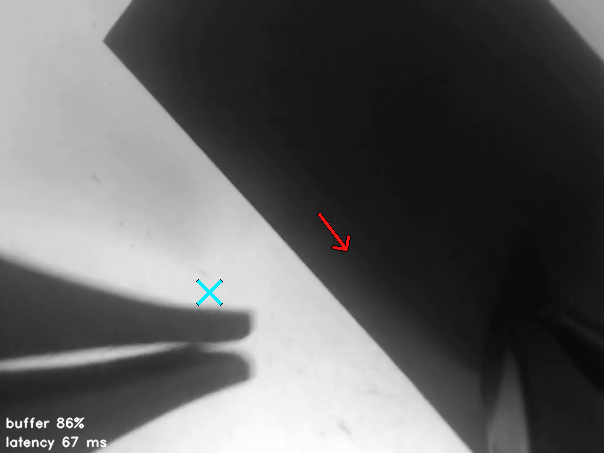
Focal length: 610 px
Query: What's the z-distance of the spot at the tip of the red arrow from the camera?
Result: About 16.7 centimetres.
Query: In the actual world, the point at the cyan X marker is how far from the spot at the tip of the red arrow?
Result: Straight line: 4.6 centimetres.
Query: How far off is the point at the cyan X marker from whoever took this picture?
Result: It's 18.5 centimetres away.
